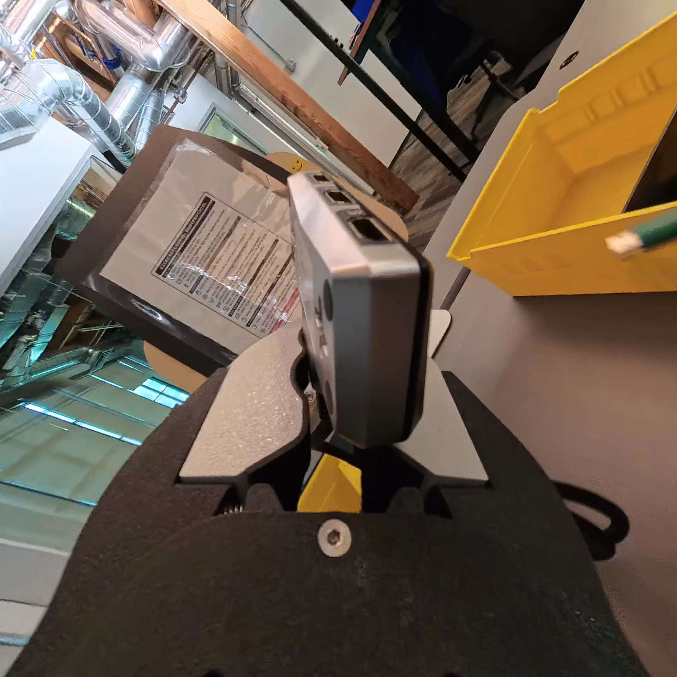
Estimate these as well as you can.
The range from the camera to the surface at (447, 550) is 4.8 cm.
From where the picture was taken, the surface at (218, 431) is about 7.2 cm away.
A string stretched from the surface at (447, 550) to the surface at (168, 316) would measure 39.4 cm.
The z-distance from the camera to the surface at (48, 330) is 345.8 cm.
